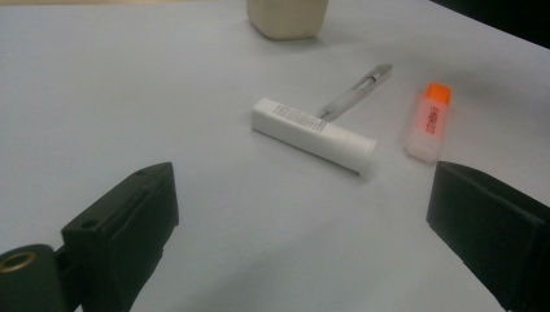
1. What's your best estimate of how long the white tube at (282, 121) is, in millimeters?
86 millimeters
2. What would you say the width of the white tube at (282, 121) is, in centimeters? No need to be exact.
2 centimeters
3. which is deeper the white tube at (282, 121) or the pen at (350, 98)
The pen
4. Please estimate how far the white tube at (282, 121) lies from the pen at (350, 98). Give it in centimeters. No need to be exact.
10 centimeters
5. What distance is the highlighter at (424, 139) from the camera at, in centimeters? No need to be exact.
21 centimeters
